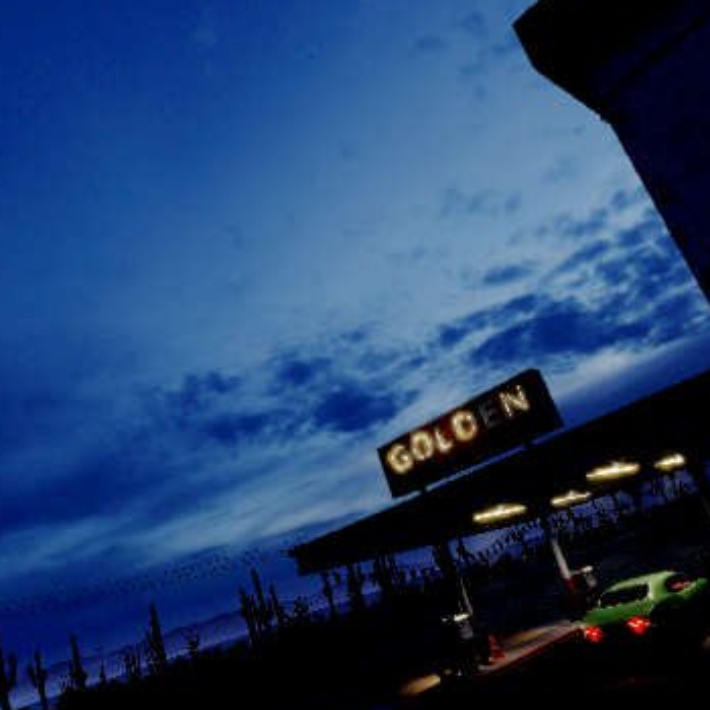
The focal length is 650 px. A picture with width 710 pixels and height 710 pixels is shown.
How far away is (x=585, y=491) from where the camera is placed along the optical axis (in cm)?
2347

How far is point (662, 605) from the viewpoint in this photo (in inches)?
574

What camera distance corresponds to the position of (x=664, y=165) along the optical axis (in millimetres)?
1868

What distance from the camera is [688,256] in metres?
1.81

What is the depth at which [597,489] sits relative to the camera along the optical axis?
25908mm

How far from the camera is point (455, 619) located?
706 inches

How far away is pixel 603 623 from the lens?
14.8 metres

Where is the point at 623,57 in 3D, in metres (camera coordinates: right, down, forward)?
(0.74, -0.82, 1.96)

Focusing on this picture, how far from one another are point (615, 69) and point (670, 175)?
0.36 metres

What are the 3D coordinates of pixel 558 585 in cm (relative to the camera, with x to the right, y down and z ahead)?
(1197, 1389, 3910)

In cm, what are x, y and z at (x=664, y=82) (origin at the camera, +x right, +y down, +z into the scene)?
(82, -72, 189)

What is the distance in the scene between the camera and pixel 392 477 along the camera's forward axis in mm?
18989

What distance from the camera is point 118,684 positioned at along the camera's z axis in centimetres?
5610
